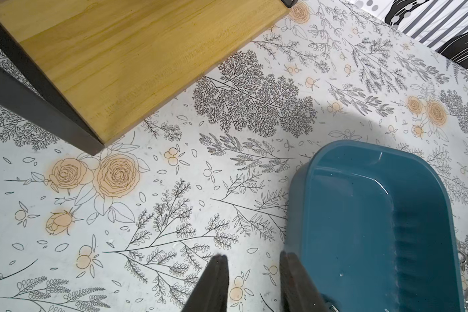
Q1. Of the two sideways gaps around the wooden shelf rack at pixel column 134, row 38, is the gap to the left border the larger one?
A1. no

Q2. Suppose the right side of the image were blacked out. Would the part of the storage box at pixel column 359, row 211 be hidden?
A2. yes

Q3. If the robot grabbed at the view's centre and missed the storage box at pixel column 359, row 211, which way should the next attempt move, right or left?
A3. right

